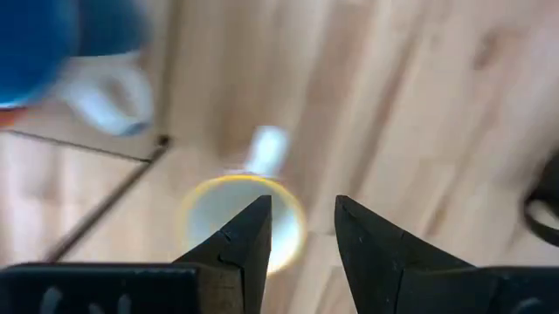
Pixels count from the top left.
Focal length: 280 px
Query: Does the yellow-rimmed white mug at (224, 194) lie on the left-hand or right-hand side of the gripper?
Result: From what I can see, left.
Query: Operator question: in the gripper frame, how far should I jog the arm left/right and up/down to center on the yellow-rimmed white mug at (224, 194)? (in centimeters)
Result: Go 4.8cm left and 2.9cm down.
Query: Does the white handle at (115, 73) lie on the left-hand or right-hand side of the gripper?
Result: From what I can see, left.
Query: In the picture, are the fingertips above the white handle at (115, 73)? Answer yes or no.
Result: No.
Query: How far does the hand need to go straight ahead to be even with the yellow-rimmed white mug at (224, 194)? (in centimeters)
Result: The yellow-rimmed white mug at (224, 194) is 6.9cm ahead.
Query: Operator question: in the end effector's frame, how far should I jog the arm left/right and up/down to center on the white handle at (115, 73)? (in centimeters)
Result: Shift 13.7cm left and 4.4cm up.
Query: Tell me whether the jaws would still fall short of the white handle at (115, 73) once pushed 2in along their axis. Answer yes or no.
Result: yes
